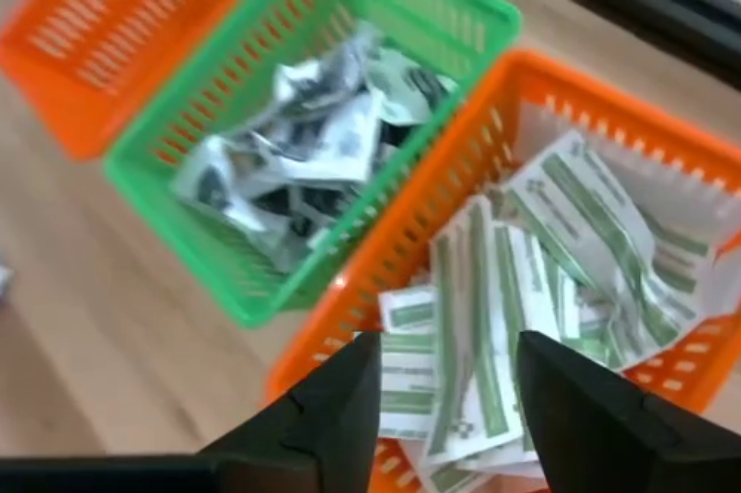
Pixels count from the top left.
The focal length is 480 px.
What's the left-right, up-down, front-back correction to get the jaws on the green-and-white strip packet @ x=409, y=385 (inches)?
0.4 inches left, 1.4 inches down and 1.4 inches forward.
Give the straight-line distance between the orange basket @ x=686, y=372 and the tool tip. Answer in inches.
Close to 3.2 inches.
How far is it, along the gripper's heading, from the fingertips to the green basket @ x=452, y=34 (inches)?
Estimated 5.1 inches.
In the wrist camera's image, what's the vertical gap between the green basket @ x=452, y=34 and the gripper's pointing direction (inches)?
Jog 3.0 inches up.
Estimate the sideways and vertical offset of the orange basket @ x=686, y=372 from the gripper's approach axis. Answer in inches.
Go 2.9 inches right and 1.0 inches down.
